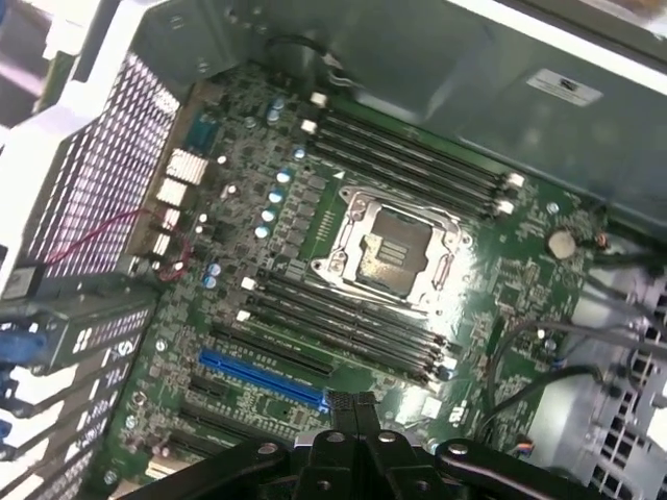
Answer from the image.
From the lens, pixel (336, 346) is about 29.7 cm away.
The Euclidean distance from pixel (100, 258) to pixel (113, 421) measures 13.4 cm.
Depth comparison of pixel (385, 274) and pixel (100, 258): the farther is pixel (385, 274).
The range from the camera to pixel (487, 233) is 30.2 cm.
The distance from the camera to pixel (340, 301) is 29.3 cm.
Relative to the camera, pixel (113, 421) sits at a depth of 29.3 cm.
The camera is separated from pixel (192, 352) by 29.4 cm.
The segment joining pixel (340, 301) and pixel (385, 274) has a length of 3.8 cm.
